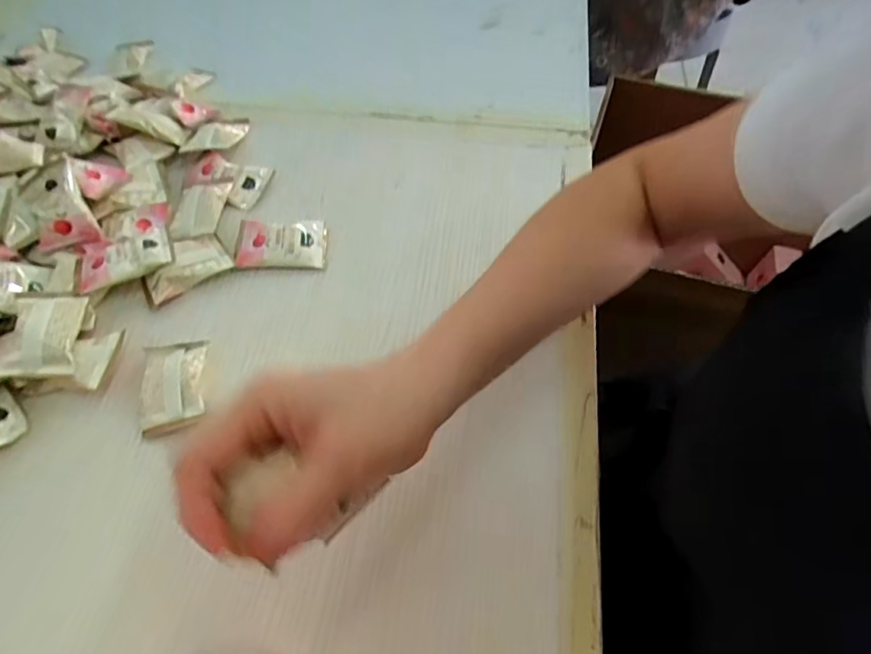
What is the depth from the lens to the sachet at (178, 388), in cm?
35.7
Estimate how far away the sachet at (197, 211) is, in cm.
42.9
